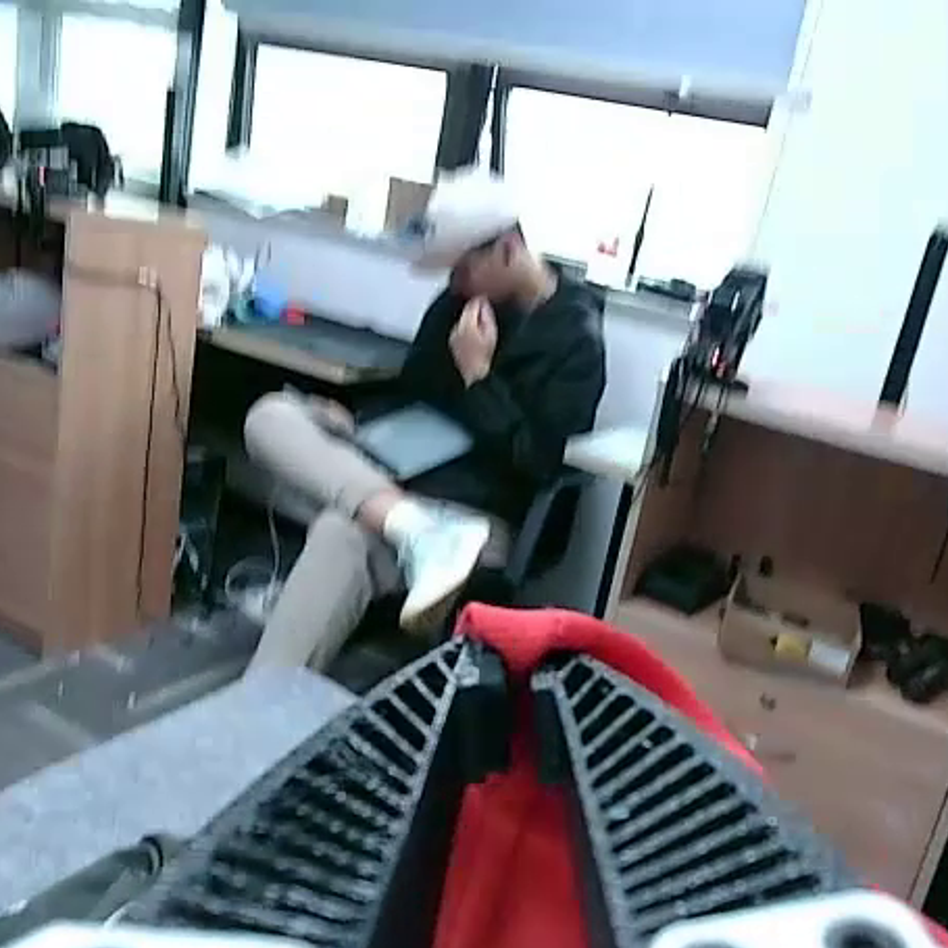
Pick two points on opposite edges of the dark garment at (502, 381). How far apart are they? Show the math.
True size ≈ 36.8 cm
Edge pixels: (462, 503), (525, 313)
Size in pixels = √((525 - 462)² + (503 - 313)²) = 200 px
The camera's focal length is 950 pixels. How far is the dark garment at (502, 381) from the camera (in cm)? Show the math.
Distance from the camera = focal length · true size / size in pixels = 950 · 36.8 / 200 = 174.8 cm
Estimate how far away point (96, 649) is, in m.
2.009
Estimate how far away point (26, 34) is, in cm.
241.4
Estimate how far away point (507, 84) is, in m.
2.092
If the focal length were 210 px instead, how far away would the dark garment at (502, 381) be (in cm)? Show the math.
Distance from the camera = focal length · true size / size in pixels = 210 · 36.8 / 200 = 38.6 cm
